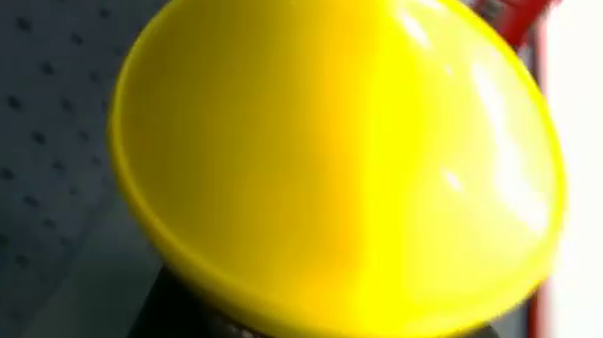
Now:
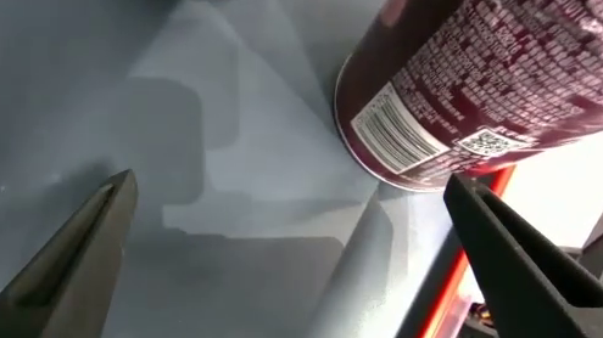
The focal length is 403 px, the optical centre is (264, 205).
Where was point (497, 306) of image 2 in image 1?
on the gripper
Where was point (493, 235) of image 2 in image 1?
on the gripper
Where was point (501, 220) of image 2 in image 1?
on the gripper
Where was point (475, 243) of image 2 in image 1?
on the gripper
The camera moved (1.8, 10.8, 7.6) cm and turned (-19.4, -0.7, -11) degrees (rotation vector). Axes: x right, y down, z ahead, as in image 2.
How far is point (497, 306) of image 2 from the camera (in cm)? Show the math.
Same point in image 1: it moves with the camera, so can't triangulate
Depth ~ 9.9 cm
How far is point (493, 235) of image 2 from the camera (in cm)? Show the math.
Same point in image 1: it moves with the camera, so can't triangulate
Depth ~ 10.1 cm
